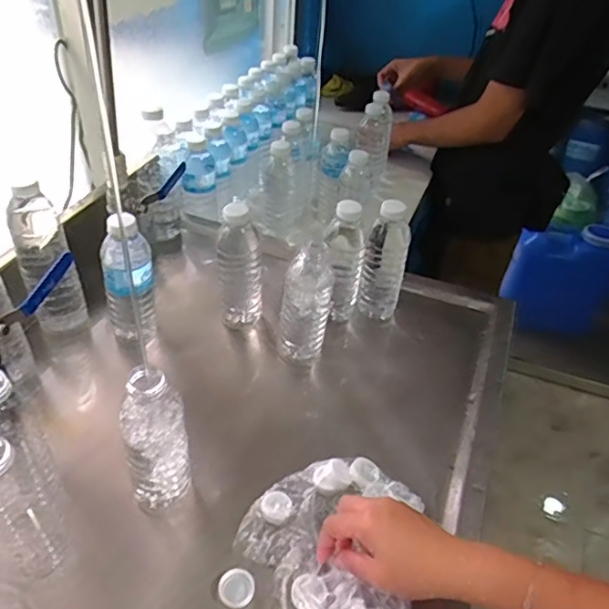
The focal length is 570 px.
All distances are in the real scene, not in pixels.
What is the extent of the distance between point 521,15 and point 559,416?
49.45 inches

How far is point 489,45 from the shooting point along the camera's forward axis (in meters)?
1.086

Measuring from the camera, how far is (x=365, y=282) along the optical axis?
0.775 m

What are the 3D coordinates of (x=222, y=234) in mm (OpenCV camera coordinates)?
(-103, -88, 716)

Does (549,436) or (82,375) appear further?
(549,436)

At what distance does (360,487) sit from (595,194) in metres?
1.982

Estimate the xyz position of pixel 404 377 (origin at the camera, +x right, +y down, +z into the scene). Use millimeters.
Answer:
(129, 95, 732)

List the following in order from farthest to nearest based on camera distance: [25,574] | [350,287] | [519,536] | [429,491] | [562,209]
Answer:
1. [562,209]
2. [519,536]
3. [350,287]
4. [429,491]
5. [25,574]

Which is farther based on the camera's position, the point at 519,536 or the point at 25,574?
the point at 519,536

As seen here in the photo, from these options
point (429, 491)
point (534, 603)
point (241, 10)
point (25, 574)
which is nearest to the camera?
point (534, 603)

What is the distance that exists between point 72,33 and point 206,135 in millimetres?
244

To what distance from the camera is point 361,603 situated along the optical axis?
493 mm

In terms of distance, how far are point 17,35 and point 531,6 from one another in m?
0.819

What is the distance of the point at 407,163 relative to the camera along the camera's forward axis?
1.250 metres

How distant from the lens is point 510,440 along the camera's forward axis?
1754 mm

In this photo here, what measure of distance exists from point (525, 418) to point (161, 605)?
1.516 meters

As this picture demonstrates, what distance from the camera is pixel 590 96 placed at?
52.38 inches

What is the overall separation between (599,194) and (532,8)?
1410 millimetres

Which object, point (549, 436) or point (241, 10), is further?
point (549, 436)

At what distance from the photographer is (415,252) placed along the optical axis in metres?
1.317

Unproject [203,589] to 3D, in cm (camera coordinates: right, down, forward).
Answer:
(-9.5, 26.7, 53.3)

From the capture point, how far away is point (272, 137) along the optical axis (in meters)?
1.108

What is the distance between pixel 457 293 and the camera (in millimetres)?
841
